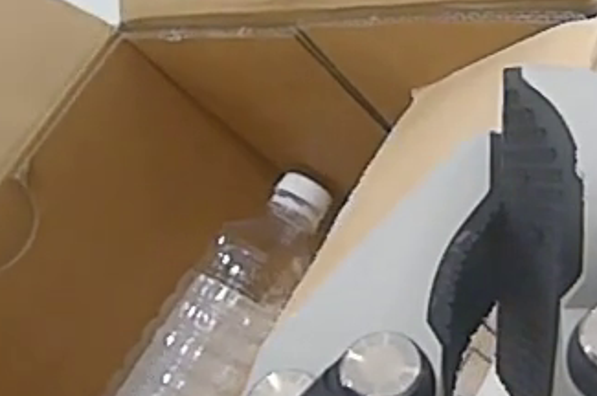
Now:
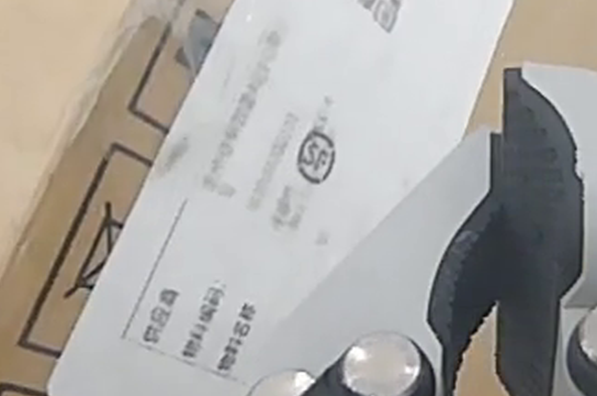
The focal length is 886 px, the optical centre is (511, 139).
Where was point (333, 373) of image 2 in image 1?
on the gripper
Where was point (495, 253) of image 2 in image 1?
on the gripper
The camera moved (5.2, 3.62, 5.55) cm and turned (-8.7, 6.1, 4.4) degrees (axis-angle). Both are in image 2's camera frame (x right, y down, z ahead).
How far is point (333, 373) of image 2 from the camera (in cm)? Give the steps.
Same point in image 1: it moves with the camera, so can't triangulate
Depth ≈ 8.4 cm
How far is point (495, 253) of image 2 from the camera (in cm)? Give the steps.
Same point in image 1: it moves with the camera, so can't triangulate
Depth ≈ 11.1 cm
